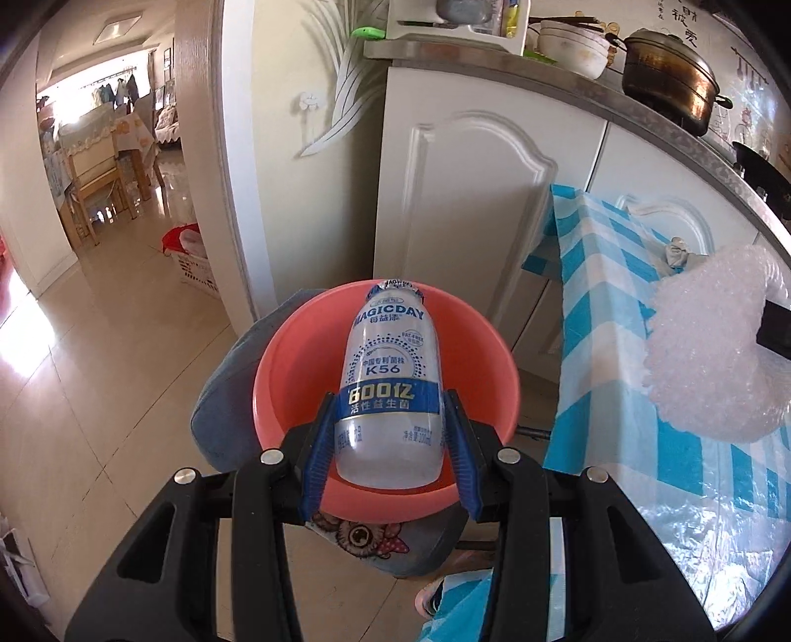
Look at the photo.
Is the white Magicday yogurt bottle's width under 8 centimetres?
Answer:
yes
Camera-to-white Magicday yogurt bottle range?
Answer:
It's roughly 9.4 centimetres from the lens.
